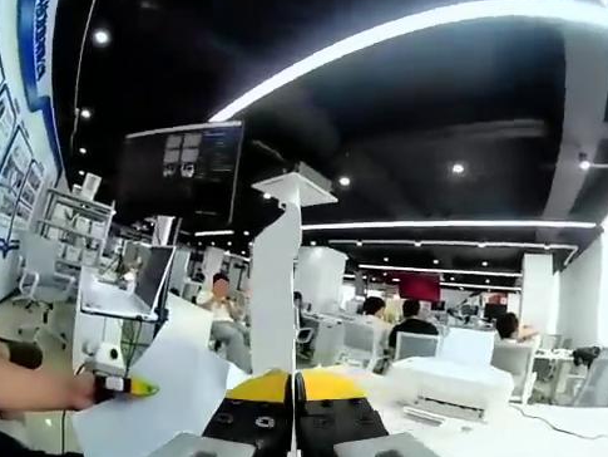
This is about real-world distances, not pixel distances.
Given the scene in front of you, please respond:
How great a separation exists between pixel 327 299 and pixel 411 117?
4.59m

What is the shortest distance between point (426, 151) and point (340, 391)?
3106mm

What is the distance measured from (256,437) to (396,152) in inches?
124.96

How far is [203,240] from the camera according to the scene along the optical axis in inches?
202.49

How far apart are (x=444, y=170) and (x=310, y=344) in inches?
122.35

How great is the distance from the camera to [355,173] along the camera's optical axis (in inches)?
138.07

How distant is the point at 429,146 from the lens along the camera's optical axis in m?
2.61

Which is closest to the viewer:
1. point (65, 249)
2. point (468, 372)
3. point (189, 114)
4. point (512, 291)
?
point (468, 372)

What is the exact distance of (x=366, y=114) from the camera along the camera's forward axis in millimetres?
2454

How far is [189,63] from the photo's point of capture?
2.02m

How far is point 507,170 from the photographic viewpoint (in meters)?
2.43

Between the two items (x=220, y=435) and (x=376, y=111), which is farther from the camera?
(x=376, y=111)

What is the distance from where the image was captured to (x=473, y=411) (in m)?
0.55

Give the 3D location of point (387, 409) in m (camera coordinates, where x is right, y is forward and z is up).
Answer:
(0.267, 0.643, -0.548)

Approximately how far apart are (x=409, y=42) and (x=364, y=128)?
1184 millimetres

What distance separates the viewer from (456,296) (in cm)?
527.0

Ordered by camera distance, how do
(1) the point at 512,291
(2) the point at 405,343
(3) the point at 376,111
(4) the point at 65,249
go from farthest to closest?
(1) the point at 512,291
(4) the point at 65,249
(3) the point at 376,111
(2) the point at 405,343

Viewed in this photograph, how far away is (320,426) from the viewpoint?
63mm

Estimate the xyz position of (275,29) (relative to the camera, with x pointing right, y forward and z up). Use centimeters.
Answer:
(-20.7, 166.3, 159.8)

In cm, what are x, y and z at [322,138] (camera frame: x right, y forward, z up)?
(22.3, 296.4, 104.9)

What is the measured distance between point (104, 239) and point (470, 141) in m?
5.53

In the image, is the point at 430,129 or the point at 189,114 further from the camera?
the point at 189,114
